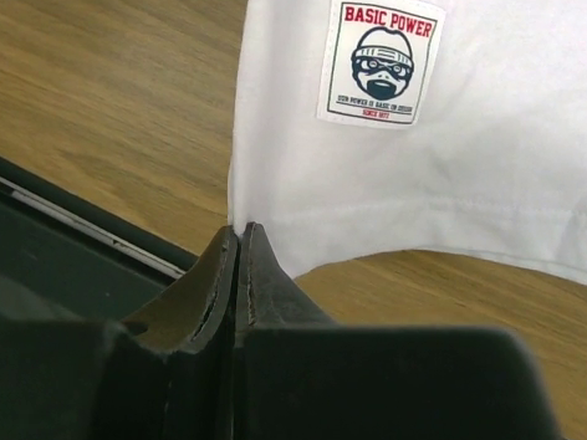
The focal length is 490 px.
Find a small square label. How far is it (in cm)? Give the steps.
Location: (383, 39)
Endpoints: (324, 53), (432, 68)
Apparent size = √((432 - 324)² + (68 - 53)²) = 109 px
Physical size ≈ 3.8 cm
Distance from the camera = focal length · physical size / apparent size = 490 · 3.8 / 109 = 17.1 cm
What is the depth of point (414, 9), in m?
0.166
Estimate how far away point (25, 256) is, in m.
0.249
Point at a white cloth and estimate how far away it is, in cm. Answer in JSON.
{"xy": [524, 164], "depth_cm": 17.8}
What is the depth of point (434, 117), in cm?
17.7
